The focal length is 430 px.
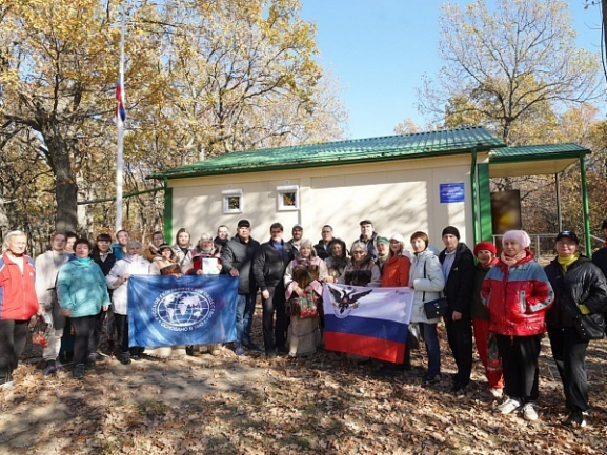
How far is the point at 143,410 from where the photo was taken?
4.69m

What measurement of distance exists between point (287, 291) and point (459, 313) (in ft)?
8.09

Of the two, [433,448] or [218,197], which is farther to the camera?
[218,197]

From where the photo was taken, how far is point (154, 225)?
112 feet

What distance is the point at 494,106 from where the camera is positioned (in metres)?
25.6

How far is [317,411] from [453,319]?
6.16 feet

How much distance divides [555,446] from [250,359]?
4.07 m

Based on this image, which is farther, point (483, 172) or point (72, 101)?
point (72, 101)

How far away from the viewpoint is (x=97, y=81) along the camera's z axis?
1237 cm

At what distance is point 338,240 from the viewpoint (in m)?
6.56

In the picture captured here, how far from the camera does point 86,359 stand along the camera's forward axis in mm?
5926

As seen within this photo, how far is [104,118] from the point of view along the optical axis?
14743 millimetres

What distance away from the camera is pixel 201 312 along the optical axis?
6583 millimetres

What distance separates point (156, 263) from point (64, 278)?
1.34 meters

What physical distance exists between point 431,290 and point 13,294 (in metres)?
5.02

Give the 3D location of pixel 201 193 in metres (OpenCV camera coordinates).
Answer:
(-2.77, -0.92, 11.76)

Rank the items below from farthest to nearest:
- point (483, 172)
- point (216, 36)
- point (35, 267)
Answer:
point (216, 36) → point (483, 172) → point (35, 267)

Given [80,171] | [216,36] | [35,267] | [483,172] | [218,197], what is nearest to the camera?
[35,267]

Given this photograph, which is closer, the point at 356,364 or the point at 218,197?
the point at 356,364

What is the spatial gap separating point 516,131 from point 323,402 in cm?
2534

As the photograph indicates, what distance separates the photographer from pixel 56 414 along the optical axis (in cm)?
461

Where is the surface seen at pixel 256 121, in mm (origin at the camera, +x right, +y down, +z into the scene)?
(-3060, -6932, 28052)

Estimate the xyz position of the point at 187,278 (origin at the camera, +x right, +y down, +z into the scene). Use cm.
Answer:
(-175, 78, 655)
